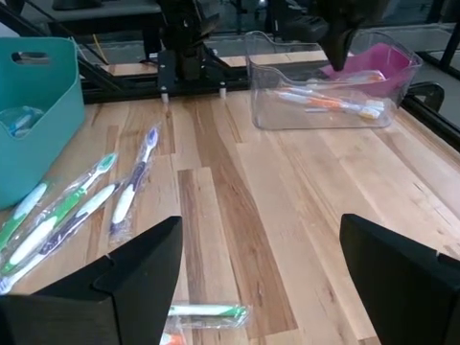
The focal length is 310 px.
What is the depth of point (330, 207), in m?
0.366
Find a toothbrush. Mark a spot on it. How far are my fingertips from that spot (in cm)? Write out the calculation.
Where the fingertips would meet: at (267, 224), depth ~ 10.9 cm
Toothbrush: at (38, 235), depth ~ 32.1 cm
Forward = object depth - fingertip depth = 32.1 - 10.9 = 21.2 cm
Right of the fingertips ~ -21.8 cm
Down from the fingertips ~ 4.8 cm
Straight-line distance = sqrt(forward**2 + right**2 + down**2) = sqrt(21.2**2 + (-21.8)**2 + 4.8**2) = 30.8 cm
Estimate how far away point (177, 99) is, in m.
0.572
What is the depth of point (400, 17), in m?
3.480
